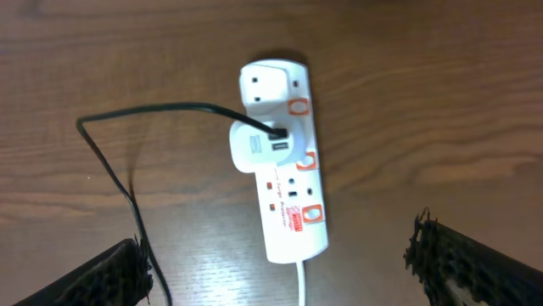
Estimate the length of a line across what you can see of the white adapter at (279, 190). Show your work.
True span ≈ 20.7 cm
Opposite edges: (262, 61), (289, 263)
Apparent span = √((289 − 262)² + (263 − 61)²) = 204 px
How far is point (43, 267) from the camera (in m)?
0.33
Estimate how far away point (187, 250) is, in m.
0.32
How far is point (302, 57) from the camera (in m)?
0.30
